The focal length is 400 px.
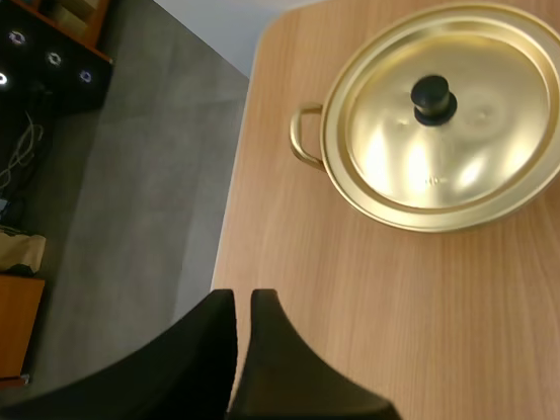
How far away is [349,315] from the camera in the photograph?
1.112 feet

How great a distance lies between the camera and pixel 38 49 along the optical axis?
6.187 feet

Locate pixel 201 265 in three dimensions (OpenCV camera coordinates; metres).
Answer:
(-0.279, 0.197, 1.403)

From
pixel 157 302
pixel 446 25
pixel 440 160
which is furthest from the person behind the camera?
pixel 157 302

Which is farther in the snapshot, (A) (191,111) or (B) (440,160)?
(A) (191,111)

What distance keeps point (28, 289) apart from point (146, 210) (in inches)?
27.73

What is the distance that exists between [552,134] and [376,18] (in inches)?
9.44

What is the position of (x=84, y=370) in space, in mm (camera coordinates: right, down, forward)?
(-787, 650, 1597)

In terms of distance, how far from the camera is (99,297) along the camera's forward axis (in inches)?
65.48

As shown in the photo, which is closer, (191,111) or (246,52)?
(246,52)

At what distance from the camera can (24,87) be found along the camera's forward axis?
7.103ft

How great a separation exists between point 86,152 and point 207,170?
2.920ft

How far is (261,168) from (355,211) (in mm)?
123

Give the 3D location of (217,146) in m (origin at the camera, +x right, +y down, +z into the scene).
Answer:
(-0.242, -0.247, 1.524)

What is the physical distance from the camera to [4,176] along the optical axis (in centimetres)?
215.0

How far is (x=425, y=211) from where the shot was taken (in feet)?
0.841

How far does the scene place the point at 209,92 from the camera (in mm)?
1637

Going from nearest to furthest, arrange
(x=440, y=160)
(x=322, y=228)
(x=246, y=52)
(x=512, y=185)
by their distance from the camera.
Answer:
(x=512, y=185) → (x=440, y=160) → (x=322, y=228) → (x=246, y=52)

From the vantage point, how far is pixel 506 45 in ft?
0.852

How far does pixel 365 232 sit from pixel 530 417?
17.5cm

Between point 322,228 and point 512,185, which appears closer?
point 512,185

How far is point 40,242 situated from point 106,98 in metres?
0.805

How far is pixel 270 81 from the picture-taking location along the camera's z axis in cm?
45.8
